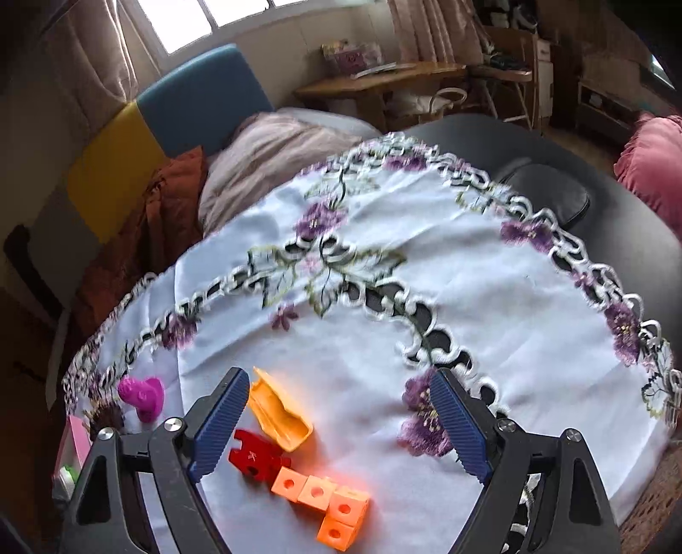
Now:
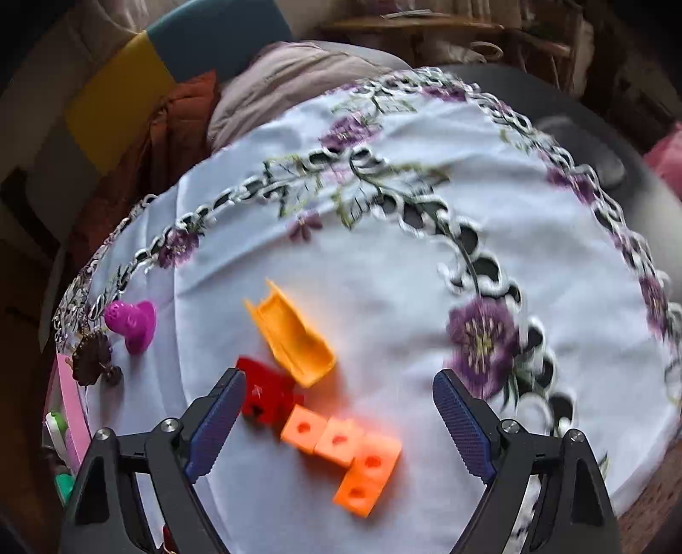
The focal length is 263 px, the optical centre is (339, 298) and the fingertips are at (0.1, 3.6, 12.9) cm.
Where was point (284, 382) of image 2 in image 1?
[273, 449]
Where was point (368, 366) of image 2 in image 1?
[339, 434]
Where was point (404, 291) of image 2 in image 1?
[367, 369]
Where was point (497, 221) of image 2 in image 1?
[450, 293]
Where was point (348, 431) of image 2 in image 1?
[324, 485]
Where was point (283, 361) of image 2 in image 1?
[270, 432]
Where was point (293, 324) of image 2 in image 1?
[277, 404]
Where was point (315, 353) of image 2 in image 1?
[296, 425]
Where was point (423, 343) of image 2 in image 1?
[385, 411]
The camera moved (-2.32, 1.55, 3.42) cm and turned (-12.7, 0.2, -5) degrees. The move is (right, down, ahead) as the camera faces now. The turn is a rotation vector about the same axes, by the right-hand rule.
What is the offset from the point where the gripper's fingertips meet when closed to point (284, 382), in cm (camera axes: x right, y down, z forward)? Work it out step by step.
In image 1: (273, 449)
Lens distortion: too large to triangulate
Depth ≈ 14.1 cm
Right of the camera ≈ -3.1 cm
Down from the camera ≈ 4.8 cm
Offset = (right, down, depth) − fingertips = (-3.1, 4.8, 14.1) − (0.1, 3.6, 12.9) = (-3.2, 1.2, 1.2) cm
Between the fingers? maybe
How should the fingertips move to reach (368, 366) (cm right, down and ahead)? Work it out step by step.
In image 1: (339, 434)
Lens distortion: small
With the camera's turn undone = (339, 434) rotated by (12.7, -0.2, 5) degrees = (330, 366)
Shift in x = 330 − 368 = -38 px
Pixels from centre = 330 − 339 = -9 px
Depth = (focal length × move right − pixels from centre × move ahead) / shift = (263 × (-2.32) − (-9) × 3.42) / (-38) = (-610.16 − (-30.78)) / (-38) = -579.38 / (-38) = 15.2 cm
Right of the camera ≈ 1.7 cm
Down from the camera ≈ 4.1 cm
Offset = (right, down, depth) − fingertips = (1.7, 4.1, 15.2) − (0.1, 3.6, 12.9) = (1.6, 0.5, 2.3) cm
Between the fingers? no
